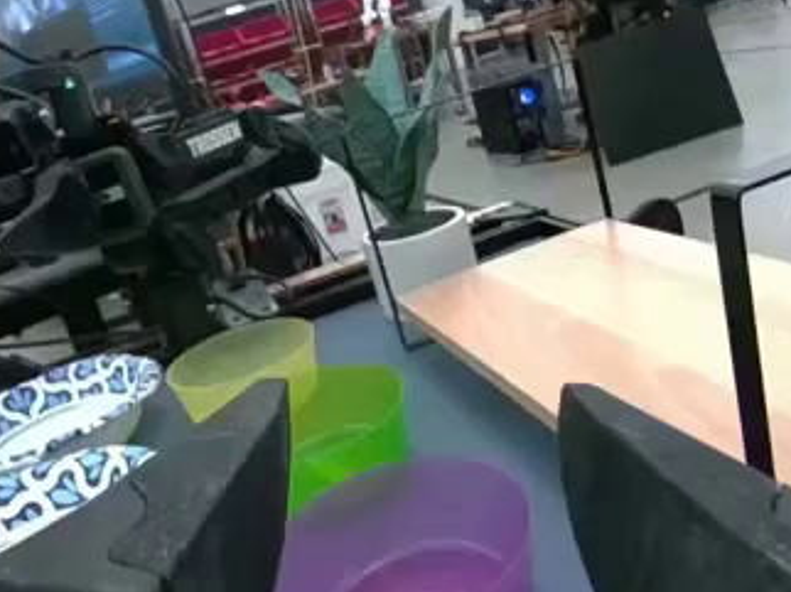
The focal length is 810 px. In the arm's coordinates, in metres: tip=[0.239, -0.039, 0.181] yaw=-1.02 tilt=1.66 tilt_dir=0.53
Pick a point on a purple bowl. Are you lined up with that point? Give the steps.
Purple bowl: pixel (406, 556)
Where the gripper would land, going straight down: below the image
Gap right in the image ≈ -0.040 m
Gap up in the image ≈ 0.236 m
Image right, in the arm's axes = (cos(yaw), sin(yaw)) = (cos(-1.02), sin(-1.02)) = (0.523, -0.852)
Image up, in the arm's axes = (-sin(yaw), cos(yaw)) = (0.852, 0.523)
Move = gap right × image right + gap up × image up = -0.040 × (0.523, -0.852) + 0.236 × (0.852, 0.523) = (0.180, 0.158) m
New position = tip + move = (0.239, -0.039) + (0.180, 0.158) = (0.419, 0.119) m
Length of the move = √(0.180² + 0.158²) = 0.240 m
Lined up (within 0.02 m)? 0.240 ≥ 0.02, so no
